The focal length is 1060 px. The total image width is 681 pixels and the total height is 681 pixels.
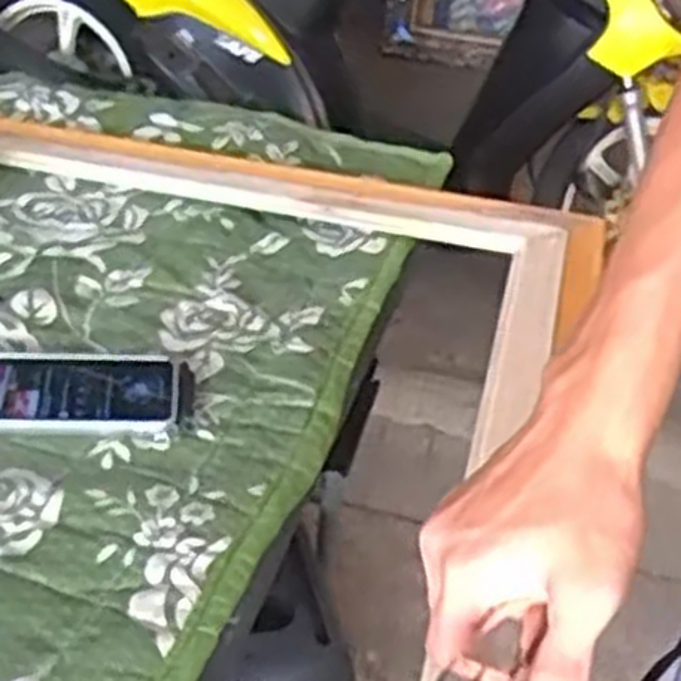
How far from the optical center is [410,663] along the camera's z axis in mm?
1519

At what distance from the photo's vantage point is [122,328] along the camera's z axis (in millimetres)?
772

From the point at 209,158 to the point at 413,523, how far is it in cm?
94.4

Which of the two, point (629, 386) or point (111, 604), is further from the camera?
point (111, 604)

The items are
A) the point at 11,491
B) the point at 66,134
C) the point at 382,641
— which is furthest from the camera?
the point at 382,641

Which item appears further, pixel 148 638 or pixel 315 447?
pixel 315 447

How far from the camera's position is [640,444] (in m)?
0.40

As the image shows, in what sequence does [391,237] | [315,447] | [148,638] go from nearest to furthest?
[148,638]
[315,447]
[391,237]

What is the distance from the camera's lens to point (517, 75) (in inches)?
79.43

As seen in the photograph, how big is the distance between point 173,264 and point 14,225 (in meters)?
0.15

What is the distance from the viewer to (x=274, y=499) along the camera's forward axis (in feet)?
2.11

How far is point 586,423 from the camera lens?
1.343 ft

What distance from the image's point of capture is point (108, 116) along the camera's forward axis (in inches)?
41.55

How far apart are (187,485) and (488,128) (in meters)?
1.51

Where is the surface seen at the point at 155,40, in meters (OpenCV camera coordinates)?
(-0.371, -0.594, 2.140)

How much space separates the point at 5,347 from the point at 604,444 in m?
0.48

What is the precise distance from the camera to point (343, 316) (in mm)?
819

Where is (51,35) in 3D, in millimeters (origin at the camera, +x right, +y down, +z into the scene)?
(-654, -687, 2404)

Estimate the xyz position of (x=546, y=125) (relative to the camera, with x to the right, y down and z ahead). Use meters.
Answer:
(0.370, -0.386, 1.994)

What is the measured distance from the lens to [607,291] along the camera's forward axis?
16.71 inches

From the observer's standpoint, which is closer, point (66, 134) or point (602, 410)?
point (602, 410)

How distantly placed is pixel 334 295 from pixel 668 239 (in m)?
0.45

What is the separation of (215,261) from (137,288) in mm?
76
